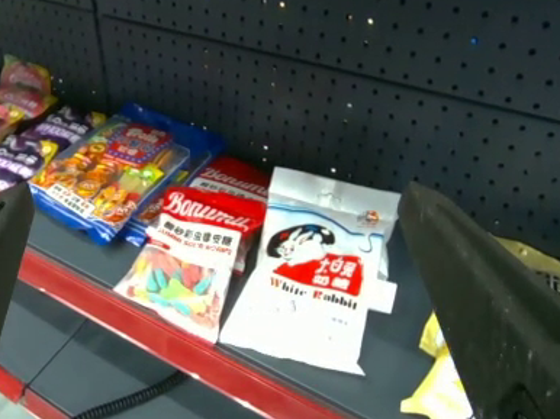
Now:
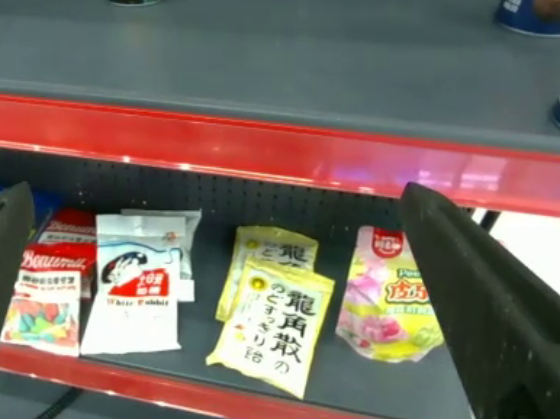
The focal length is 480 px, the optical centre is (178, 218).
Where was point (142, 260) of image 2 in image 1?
[328, 239]
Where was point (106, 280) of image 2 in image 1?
[273, 253]
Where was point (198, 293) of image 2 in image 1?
[398, 305]
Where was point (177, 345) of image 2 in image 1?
[358, 370]
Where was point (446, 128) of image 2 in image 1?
out of view
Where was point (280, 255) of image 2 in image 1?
hidden
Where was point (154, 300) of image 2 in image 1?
[337, 297]
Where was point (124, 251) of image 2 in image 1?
[303, 221]
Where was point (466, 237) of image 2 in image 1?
on the gripper
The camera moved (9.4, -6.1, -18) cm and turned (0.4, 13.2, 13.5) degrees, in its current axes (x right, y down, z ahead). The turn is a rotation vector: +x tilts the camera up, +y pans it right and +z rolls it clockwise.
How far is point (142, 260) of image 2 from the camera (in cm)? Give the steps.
Match in image 1: (328, 239)
Lens distortion: small
With the camera's turn undone = (328, 239) rotated by (-0.4, -13.2, -13.5) degrees = (215, 220)
Shift in x = 215 - 142 = 73 px
Pixels from centre = 215 - 178 = 37 px
Depth = (focal length * move right - pixels from centre * move ahead) / shift = (480 * 9.4 - 37 * (-18)) / 73 = (4512 - (-666)) / 73 = 5178 / 73 = 70.9 cm
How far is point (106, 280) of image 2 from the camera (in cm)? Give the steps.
Match in image 1: (273, 253)
Lens distortion: small
With the camera's turn undone = (273, 253) rotated by (-0.4, -13.2, -13.5) degrees = (168, 246)
Shift in x = 168 - 106 = 62 px
Pixels from centre = 168 - 178 = -10 px
Depth = (focal length * move right - pixels from centre * move ahead) / shift = (480 * 9.4 - (-10) * (-18)) / 62 = (4512 - 180) / 62 = 4332 / 62 = 69.9 cm
